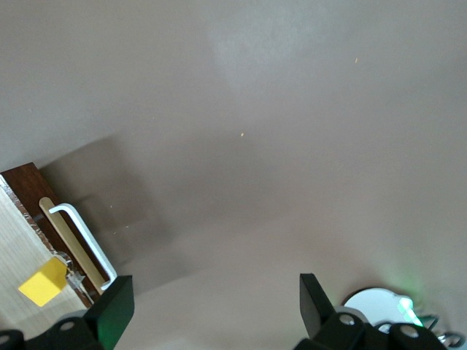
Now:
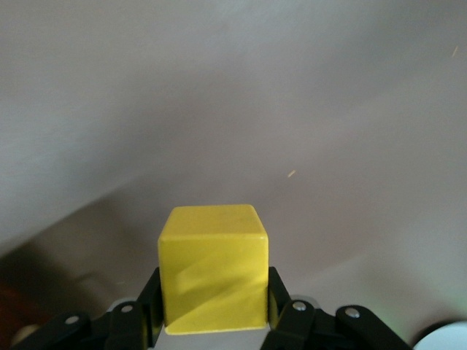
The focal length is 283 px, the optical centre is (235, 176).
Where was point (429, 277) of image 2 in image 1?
[354, 242]
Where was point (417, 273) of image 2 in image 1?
[344, 237]
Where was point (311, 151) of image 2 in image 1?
[258, 119]
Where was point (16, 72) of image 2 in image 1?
[72, 42]
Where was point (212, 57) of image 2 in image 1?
[194, 46]
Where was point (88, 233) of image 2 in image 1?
[96, 161]
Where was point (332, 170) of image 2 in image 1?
[273, 136]
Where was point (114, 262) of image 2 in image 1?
[110, 187]
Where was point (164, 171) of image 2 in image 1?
[154, 121]
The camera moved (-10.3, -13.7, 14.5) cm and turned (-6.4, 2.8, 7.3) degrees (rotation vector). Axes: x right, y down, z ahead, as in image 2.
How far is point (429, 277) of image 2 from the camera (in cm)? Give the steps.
Same point in image 1: (354, 242)
Lens distortion: small
Corrected for the turn = (354, 242) rotated by (6.4, -2.8, -7.3) degrees = (341, 194)
Disparity in x = 341 - 429 = -88 px
Pixels from centre = 341 - 235 = 106 px
Depth = (focal length * move right - pixels from centre * move ahead) / disparity = (283 * (-10.3) - 106 * 14.5) / (-88) = (-2914.9 - 1537) / (-88) = -4451.9 / (-88) = 50.6 cm
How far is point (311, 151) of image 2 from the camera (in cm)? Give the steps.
Same point in image 1: (258, 119)
Lens distortion: small
Corrected for the turn = (258, 119) rotated by (6.4, -2.8, -7.3) degrees = (235, 84)
Disparity in x = 235 - 311 = -76 px
Pixels from centre = 235 - 235 = 0 px
Depth = (focal length * move right - pixels from centre * move ahead) / disparity = (283 * (-10.3) - 0 * 14.5) / (-76) = (-2914.9 - 0) / (-76) = -2914.9 / (-76) = 38.4 cm
